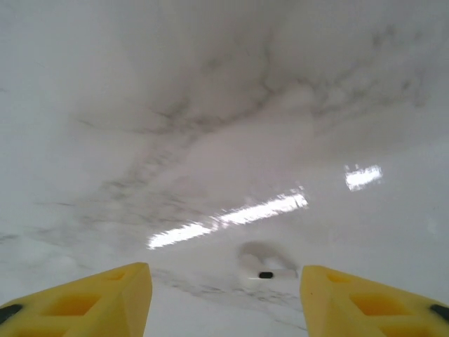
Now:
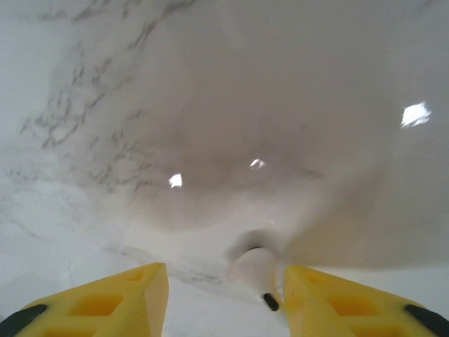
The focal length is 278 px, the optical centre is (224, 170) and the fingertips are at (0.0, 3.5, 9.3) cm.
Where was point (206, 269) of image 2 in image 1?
[211, 282]
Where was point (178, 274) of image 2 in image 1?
[190, 289]
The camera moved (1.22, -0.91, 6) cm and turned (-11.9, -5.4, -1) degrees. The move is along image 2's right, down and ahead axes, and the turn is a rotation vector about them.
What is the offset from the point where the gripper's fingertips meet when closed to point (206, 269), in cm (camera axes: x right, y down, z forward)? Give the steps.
Same point in image 1: (211, 282)
Lens distortion: small
With the camera's turn undone = (211, 282) rotated by (11.9, 5.4, 1) degrees = (236, 219)
Disparity in y = 219 - 269 = -50 px
Pixels from centre = 219 - 170 = 49 px
Depth = (focal length · move down - pixels from centre · move ahead) / disparity = (278 · (-0.91) - 49 · 6) / (-50) = (-252.98 - 294) / (-50) = -546.98 / (-50) = 10.9 cm
Right of the camera = (x - centre x) · depth / focal length = (206 - 224) · 10.9 / 278 = -0.7 cm
Down from the camera = (y - centre y) · depth / focal length = (269 - 170) · 10.9 / 278 = 3.9 cm
From the fingertips = (right, down, depth) - fingertips = (-0.7, 3.9, 10.9) - (0.0, 3.5, 9.3) = (-0.7, 0.4, 1.6) cm
Is that point where the fingertips would close? maybe
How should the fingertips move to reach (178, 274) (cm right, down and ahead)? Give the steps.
Same point in image 1: (190, 289)
Lens distortion: small
With the camera's turn undone = (190, 289) rotated by (11.9, 5.4, 1) degrees = (216, 224)
Disparity in y = 224 - 274 = -50 px
Pixels from centre = 224 - 170 = 54 px
Depth = (focal length · move down - pixels from centre · move ahead) / disparity = (278 · (-0.91) - 54 · 6) / (-50) = (-252.98 - 324) / (-50) = -576.98 / (-50) = 11.5 cm
Right of the camera = (x - centre x) · depth / focal length = (178 - 224) · 11.5 / 278 = -1.9 cm
Down from the camera = (y - centre y) · depth / focal length = (274 - 170) · 11.5 / 278 = 4.3 cm
From the fingertips = (right, down, depth) - fingertips = (-1.9, 4.3, 11.5) - (0.0, 3.5, 9.3) = (-1.9, 0.8, 2.2) cm
Is that point where the fingertips would close? no
